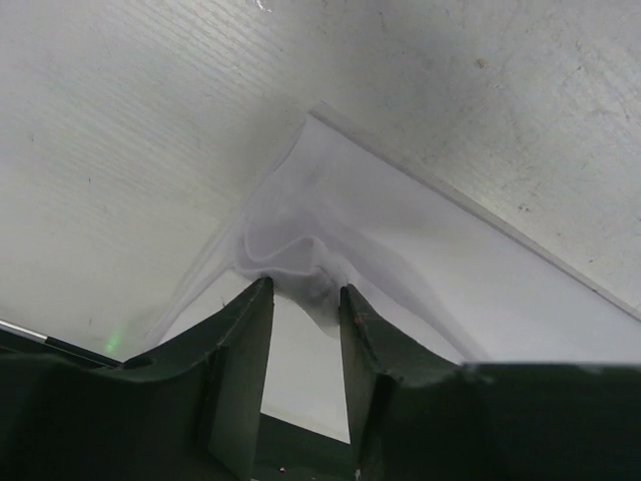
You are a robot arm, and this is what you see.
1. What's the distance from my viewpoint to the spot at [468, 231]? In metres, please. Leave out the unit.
0.17
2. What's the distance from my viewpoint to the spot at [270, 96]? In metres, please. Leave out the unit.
0.14
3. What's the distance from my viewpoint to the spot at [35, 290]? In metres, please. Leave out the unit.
0.22
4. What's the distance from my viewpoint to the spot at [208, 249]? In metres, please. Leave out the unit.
0.19
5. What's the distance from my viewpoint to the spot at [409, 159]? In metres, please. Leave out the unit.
0.15
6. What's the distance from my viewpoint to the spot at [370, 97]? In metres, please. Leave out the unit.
0.14
